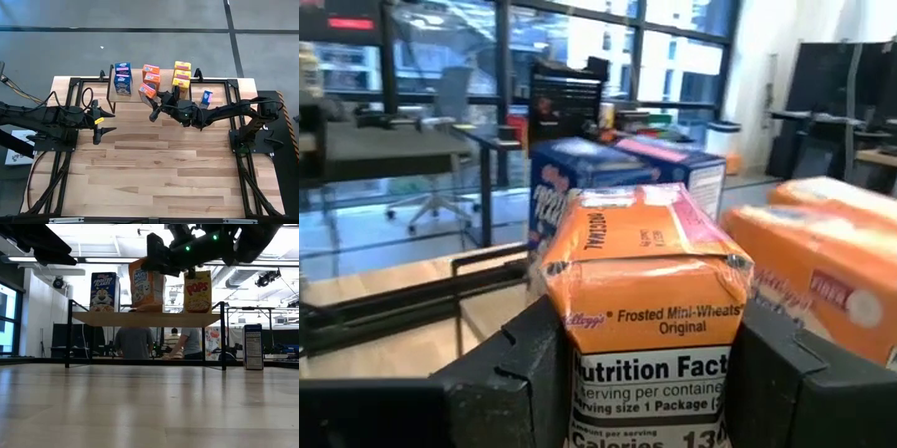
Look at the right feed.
**Question:** Are the camera and the orange cereal box @ (650, 316) more than 4 cm apart? Return a boolean.
**Answer:** true

**Question:** what is distance of the blue box @ (598, 168) to the camera
(in cm) Round it. Reply in plain English.
**Answer:** From the viewpoint of this photo, the blue box @ (598, 168) is 20 cm away.

**Question:** Give the depth of pixel (365, 207) relative to the camera. (in cm) Round it. Reply in plain English.
**Answer:** The image puts pixel (365, 207) at a depth of 318 cm.

**Question:** Pixel (709, 75) farther than pixel (417, 25) by in cm? Round it. Reply in plain English.
**Answer:** Compared with pixel (417, 25), pixel (709, 75) is farther from the lens by 170 cm.

**Question:** Which is farther out, pixel (749, 396) or pixel (483, 105)? Reply in plain English.
**Answer:** Of pixel (749, 396) and pixel (483, 105), the more remote from the camera is pixel (483, 105).

**Question:** Compute the depth of pixel (673, 335) in camera coordinates. (in cm) Round it. Reply in plain English.
**Answer:** The distance from the camera to pixel (673, 335) is 8 cm.

